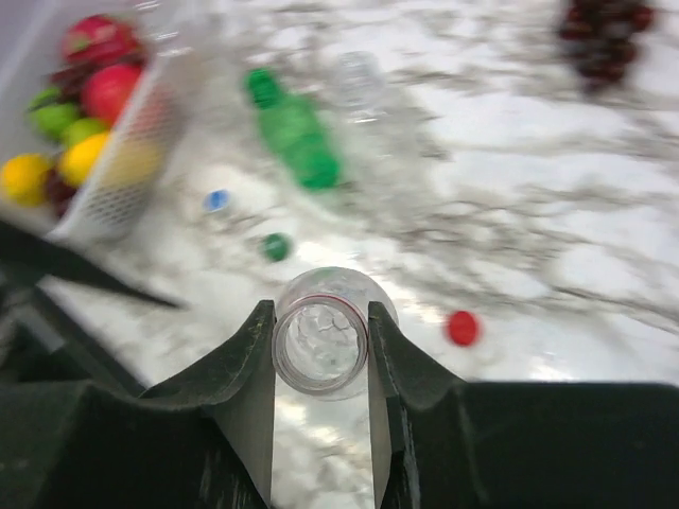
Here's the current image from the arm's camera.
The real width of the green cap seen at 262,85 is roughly 25 millimeters.
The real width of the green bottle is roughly 52 millimeters.
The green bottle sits 368 millimeters from the camera.
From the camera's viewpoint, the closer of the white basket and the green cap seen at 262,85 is the green cap.
